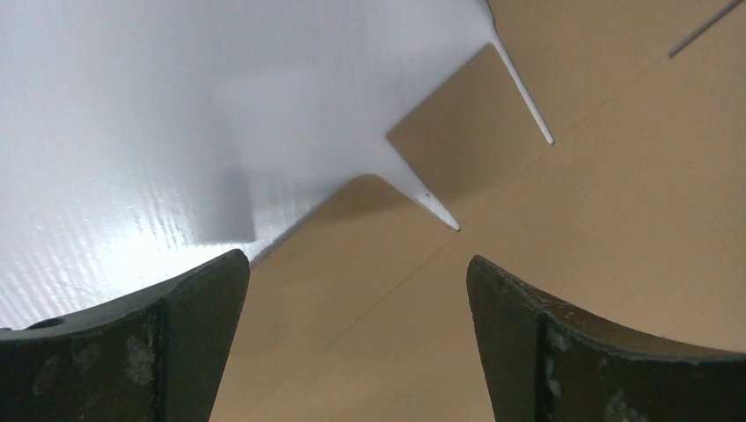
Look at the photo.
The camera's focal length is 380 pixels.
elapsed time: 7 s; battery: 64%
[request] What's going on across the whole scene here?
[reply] Two black, textured gripper fingers reach in from the lower corners. A brown, cardboard-like sheet with narrow slots and a fold line runs diagonally across the right side. The upper left is a glossy whitish-grey surface with bright reflections.
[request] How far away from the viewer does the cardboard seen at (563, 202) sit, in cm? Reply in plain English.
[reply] The cardboard seen at (563, 202) sits about 18.7 centimetres away.
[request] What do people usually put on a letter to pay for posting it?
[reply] A postage stamp.
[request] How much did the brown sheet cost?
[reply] I can't tell its price from a photo.
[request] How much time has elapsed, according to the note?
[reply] The elapsed time is 7 s.
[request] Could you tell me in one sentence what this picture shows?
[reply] It shows a flat brown piece that looks like cardboard, with slits and a tab cut into it, lying against a shiny pale surface, with two dark gripper fingers at the bottom.
